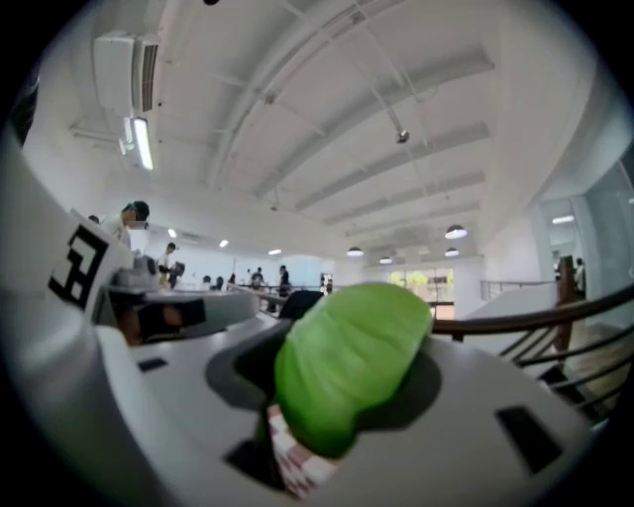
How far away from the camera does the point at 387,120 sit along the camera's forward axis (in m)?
1.842

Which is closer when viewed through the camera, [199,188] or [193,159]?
[193,159]

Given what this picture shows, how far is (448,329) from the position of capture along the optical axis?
502 millimetres

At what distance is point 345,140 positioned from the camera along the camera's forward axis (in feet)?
7.700

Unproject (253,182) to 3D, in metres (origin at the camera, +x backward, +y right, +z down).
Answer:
(-3.365, -1.674, -1.693)

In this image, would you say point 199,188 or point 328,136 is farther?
point 199,188

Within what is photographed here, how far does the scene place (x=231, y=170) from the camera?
2.793 meters

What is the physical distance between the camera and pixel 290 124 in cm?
198.8

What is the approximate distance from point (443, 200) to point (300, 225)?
14.765 feet

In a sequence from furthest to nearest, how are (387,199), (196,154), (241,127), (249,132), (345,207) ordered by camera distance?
(345,207) > (387,199) > (196,154) > (249,132) > (241,127)

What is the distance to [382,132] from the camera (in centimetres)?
209.9

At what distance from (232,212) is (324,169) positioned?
2.767m

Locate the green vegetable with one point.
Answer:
(347, 365)

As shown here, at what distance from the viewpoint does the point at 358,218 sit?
4962 millimetres

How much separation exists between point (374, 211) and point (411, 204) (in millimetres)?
1123

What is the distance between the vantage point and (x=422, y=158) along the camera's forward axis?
2.416 meters

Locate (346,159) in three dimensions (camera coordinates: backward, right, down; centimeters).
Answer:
(-285.6, 55.7, -191.7)

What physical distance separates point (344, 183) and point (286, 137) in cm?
179.6
